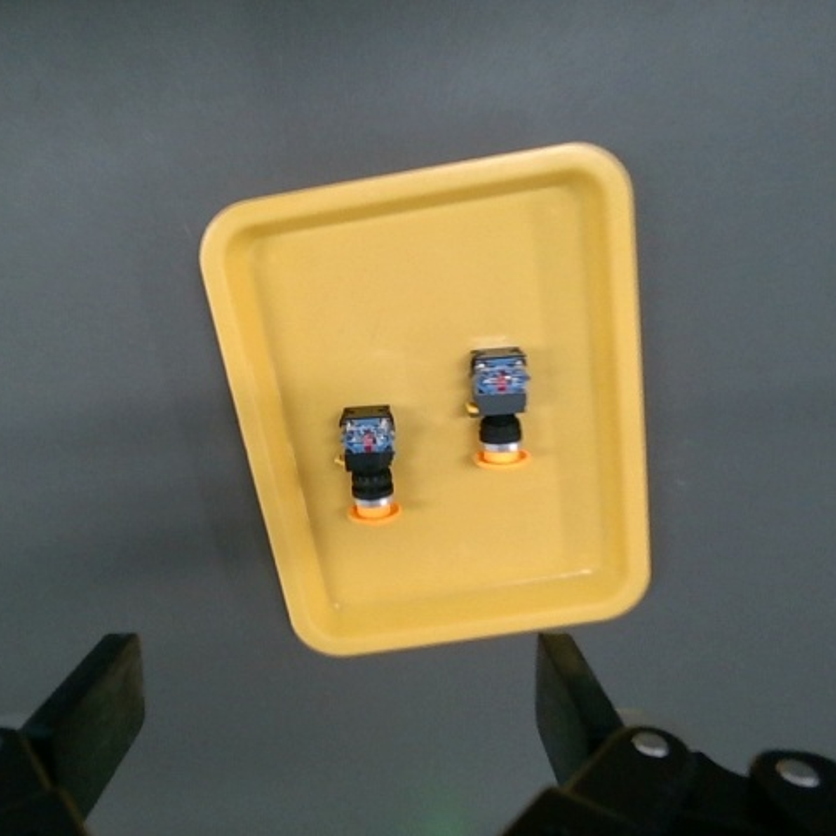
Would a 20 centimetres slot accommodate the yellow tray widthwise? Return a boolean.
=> False
